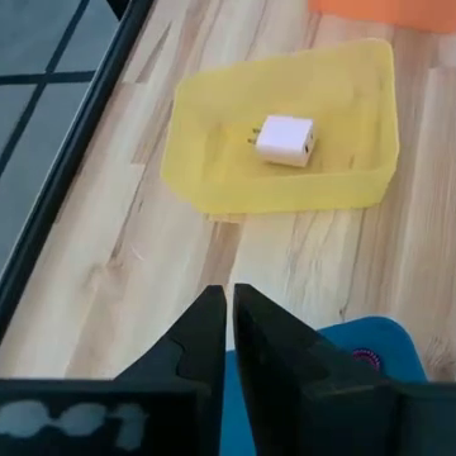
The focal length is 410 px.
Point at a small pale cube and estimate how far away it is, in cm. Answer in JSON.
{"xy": [285, 141], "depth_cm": 37.0}
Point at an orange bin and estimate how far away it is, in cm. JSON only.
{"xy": [414, 18], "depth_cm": 38.7}
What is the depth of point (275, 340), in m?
0.073
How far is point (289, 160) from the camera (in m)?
0.378
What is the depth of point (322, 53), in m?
0.361
